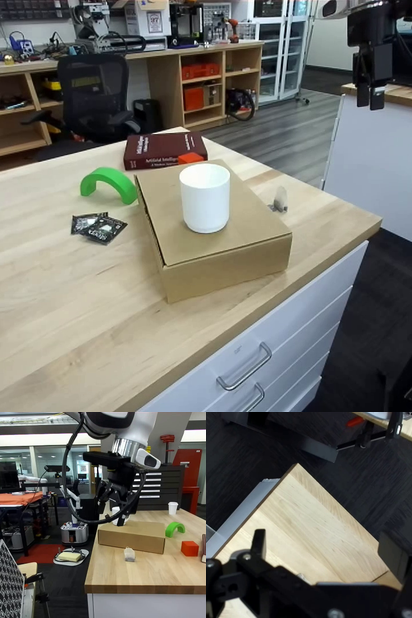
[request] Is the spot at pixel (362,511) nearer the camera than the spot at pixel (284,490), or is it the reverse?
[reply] The spot at pixel (284,490)
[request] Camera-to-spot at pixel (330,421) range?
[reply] ~1.276 meters
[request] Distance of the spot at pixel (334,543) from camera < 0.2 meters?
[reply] No
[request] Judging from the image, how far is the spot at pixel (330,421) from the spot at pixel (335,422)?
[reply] ~0.036 meters
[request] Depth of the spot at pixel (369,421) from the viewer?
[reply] ~0.573 meters
